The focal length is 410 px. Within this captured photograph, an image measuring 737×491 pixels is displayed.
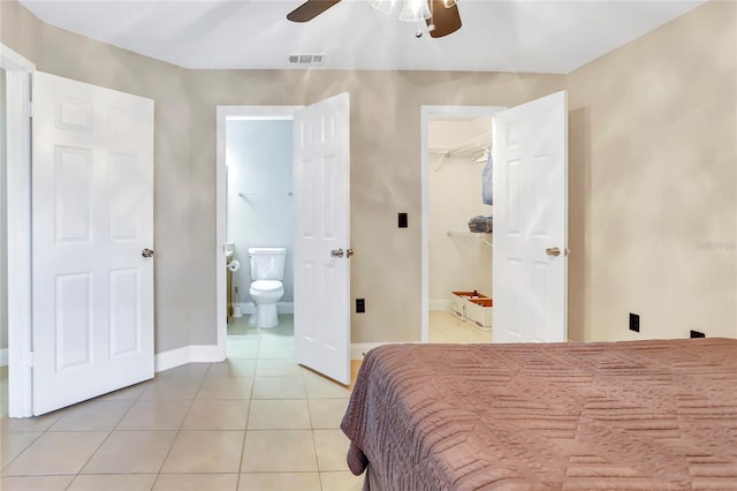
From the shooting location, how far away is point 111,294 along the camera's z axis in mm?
2725

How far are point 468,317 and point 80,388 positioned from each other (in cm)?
355

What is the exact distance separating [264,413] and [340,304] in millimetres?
863

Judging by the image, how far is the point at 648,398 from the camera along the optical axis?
3.38 ft

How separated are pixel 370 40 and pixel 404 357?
2269mm

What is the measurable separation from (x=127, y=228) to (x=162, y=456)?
1.55 meters

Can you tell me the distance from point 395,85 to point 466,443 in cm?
303

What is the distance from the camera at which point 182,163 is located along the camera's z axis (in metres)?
3.20

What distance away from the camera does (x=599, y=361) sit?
1311 millimetres

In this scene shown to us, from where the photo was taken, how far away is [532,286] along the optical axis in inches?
119

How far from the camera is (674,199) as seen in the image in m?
2.46

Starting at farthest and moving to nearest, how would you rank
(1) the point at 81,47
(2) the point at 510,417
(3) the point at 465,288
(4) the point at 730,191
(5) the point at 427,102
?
(3) the point at 465,288 > (5) the point at 427,102 > (1) the point at 81,47 > (4) the point at 730,191 > (2) the point at 510,417

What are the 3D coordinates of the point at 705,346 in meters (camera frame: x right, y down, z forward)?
(1.22, 0.36, 1.48)

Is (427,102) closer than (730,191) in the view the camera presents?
No

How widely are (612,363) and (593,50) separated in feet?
8.37

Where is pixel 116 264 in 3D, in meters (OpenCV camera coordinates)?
(-1.69, 0.13, 2.75)

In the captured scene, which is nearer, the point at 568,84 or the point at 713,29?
the point at 713,29

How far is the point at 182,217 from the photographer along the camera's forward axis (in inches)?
126

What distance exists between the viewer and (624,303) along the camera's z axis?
282cm

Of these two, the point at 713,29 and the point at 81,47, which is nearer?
the point at 713,29

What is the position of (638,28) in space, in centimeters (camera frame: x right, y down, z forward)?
(171, -137, 259)

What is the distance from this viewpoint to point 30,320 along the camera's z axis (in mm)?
2395

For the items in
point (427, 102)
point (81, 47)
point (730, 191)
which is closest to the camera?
point (730, 191)
